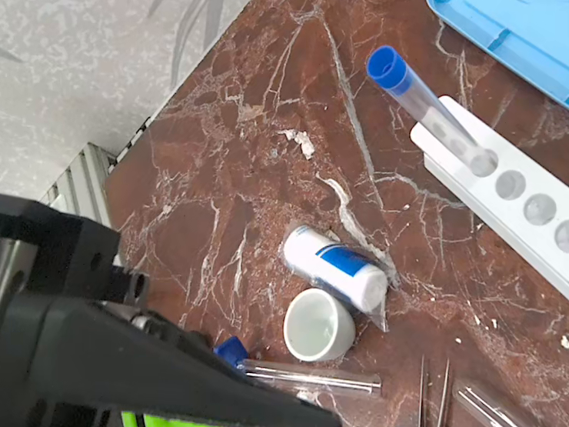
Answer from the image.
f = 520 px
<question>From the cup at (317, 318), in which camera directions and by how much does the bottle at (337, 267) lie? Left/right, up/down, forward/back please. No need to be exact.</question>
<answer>Right 14 mm / up 33 mm / forward 4 mm.</answer>
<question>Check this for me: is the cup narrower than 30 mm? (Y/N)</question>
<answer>N.</answer>
